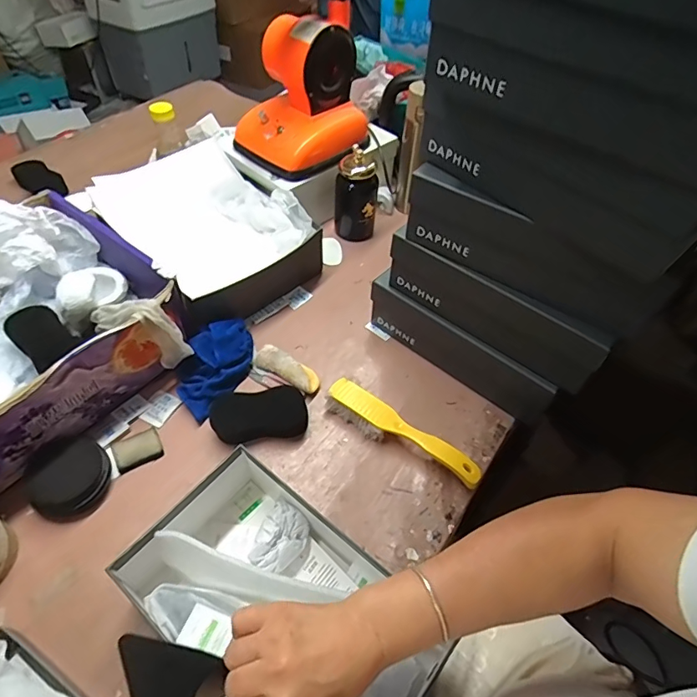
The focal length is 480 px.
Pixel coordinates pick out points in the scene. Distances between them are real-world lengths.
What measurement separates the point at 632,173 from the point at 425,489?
40.9 centimetres

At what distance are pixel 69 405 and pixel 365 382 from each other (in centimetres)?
38.9

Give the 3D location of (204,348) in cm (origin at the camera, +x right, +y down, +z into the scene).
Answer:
(-20.5, 0.1, 67.7)

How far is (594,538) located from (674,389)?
2.793ft

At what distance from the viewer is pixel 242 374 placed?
0.689 meters

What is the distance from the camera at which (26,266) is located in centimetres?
62.8

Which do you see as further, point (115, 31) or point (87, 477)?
point (115, 31)

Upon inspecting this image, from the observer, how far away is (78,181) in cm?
96.3

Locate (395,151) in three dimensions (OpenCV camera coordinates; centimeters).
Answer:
(9.3, -38.9, 94.4)

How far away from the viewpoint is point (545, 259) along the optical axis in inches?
20.51

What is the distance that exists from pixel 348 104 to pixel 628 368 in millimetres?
792

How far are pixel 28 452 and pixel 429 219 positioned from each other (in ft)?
1.843

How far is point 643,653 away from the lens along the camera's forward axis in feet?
1.502

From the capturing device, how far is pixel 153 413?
26.12 inches

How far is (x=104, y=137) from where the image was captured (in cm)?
105.7

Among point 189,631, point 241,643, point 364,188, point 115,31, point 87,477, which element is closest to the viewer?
point 241,643

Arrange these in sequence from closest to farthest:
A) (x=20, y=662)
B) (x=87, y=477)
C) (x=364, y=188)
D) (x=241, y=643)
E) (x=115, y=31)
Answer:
1. (x=241, y=643)
2. (x=20, y=662)
3. (x=87, y=477)
4. (x=364, y=188)
5. (x=115, y=31)

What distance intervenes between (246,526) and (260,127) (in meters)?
0.659

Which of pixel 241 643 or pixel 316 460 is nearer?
pixel 241 643

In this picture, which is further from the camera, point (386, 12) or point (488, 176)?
point (386, 12)

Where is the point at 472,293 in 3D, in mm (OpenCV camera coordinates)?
(155, -68, 597)

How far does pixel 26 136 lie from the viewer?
2.030m

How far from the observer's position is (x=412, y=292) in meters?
0.679
